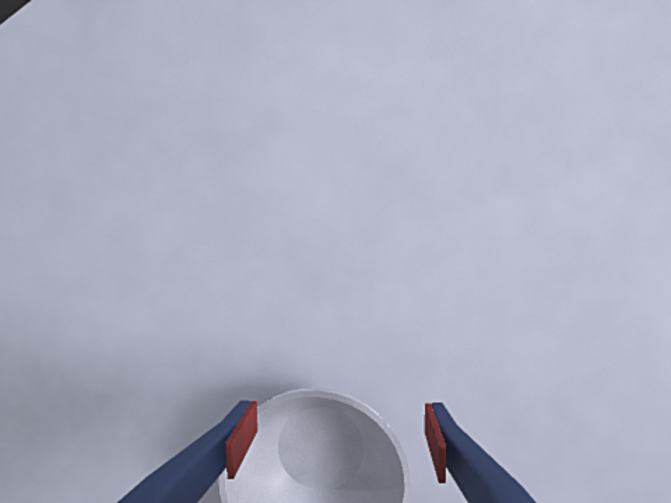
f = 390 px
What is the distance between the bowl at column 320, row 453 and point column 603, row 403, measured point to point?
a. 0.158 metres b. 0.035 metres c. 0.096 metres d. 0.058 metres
a
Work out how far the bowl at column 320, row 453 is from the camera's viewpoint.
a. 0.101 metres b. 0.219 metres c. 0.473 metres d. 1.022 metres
b
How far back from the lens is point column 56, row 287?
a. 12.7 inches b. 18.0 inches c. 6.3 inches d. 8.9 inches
d
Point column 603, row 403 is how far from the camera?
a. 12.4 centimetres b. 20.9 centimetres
b
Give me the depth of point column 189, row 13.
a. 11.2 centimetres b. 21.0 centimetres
b
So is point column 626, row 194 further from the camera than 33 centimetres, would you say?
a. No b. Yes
a
